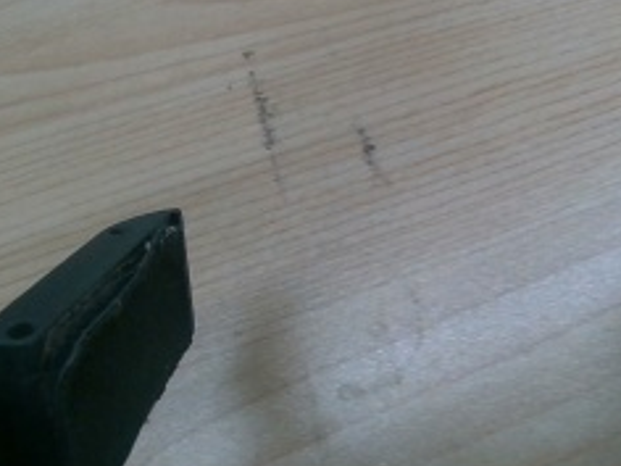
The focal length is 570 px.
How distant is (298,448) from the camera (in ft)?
0.363

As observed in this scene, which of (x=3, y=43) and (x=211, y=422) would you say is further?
(x=3, y=43)

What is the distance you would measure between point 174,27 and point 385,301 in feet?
0.309

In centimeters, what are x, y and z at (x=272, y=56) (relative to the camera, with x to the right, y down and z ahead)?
(-0.9, -4.5, 14.5)

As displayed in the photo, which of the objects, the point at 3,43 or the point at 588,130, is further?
the point at 3,43

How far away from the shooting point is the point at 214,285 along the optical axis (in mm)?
126

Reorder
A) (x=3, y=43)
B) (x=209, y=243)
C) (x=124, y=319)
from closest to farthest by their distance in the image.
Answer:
1. (x=124, y=319)
2. (x=209, y=243)
3. (x=3, y=43)

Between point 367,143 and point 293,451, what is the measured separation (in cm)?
6.7

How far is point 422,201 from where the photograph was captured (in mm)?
122

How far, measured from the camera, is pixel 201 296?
126mm

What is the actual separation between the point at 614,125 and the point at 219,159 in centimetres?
9.0

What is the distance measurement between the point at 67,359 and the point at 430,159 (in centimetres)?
8.5

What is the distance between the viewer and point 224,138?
0.457ft

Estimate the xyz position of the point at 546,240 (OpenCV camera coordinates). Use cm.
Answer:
(4.8, 0.2, 11.3)

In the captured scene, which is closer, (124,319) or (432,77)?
(124,319)

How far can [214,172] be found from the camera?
0.136 meters

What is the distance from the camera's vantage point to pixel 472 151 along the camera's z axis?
0.405 feet

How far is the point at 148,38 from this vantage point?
0.156 meters

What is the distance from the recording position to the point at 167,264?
0.087 metres

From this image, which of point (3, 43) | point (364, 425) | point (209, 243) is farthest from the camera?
point (3, 43)

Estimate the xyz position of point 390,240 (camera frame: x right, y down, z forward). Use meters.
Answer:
(0.017, 0.002, 0.121)

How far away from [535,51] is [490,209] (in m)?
0.042
